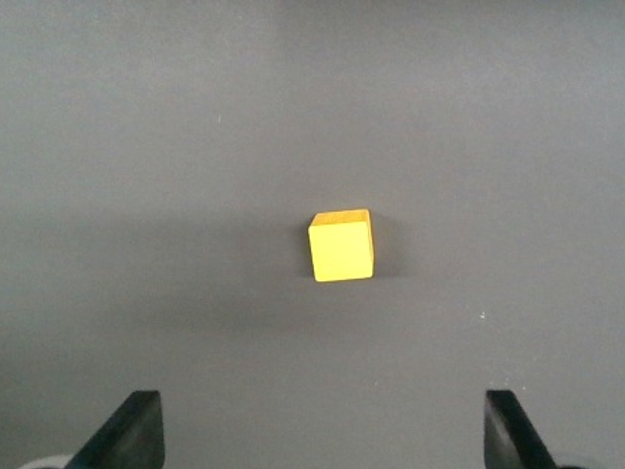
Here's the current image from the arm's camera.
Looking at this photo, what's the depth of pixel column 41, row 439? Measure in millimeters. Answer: About 622 millimeters
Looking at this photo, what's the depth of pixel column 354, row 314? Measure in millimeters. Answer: About 542 millimeters
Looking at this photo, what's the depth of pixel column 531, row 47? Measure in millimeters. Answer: About 460 millimeters
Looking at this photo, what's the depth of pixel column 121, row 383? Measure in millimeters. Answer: About 593 millimeters
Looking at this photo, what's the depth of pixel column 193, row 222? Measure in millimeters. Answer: About 538 millimeters
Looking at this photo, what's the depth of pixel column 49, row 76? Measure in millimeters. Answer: About 520 millimeters
